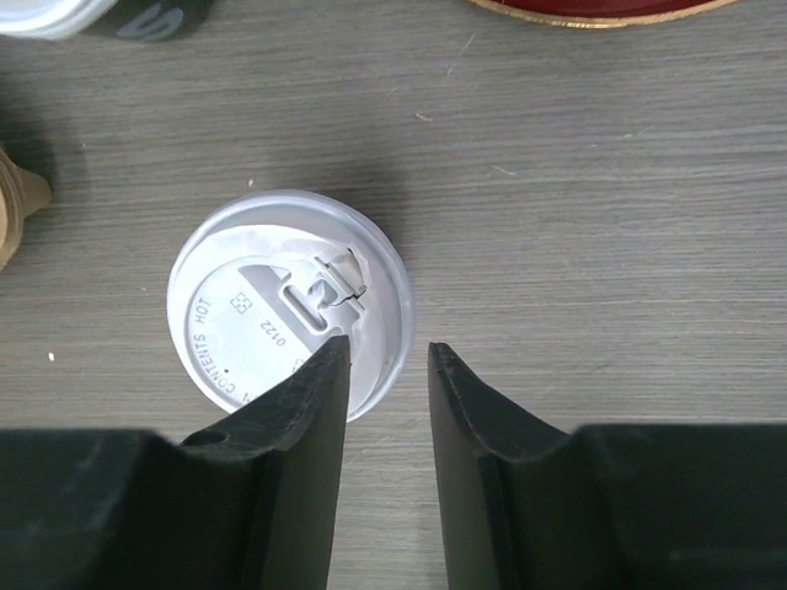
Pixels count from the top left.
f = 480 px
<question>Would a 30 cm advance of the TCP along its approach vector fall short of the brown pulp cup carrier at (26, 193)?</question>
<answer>No</answer>
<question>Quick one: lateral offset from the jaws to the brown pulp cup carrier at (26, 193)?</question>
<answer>Left 18.3 cm</answer>
